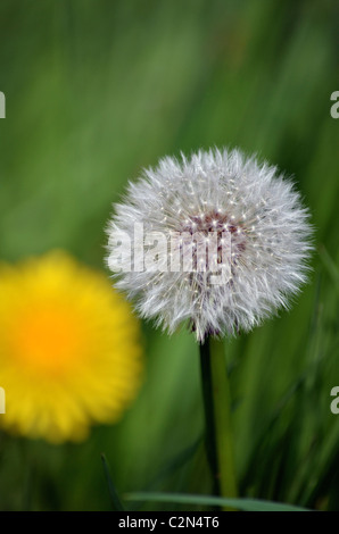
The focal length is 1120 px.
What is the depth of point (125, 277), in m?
0.248
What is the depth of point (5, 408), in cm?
33.1
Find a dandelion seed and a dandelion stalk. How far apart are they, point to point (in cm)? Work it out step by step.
Dandelion seed: pixel (223, 214), depth ≈ 25.1 cm
Dandelion stalk: pixel (218, 416), depth ≈ 23.9 cm
Offset across the image ≈ 4.4 cm
Depth offset = 25.1 − 23.9 = 1.2 cm
Total distance = √(offset across the image² + depth offset²) = √(4.4² + 1.2²) = 4.6 cm
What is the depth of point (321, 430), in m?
0.291
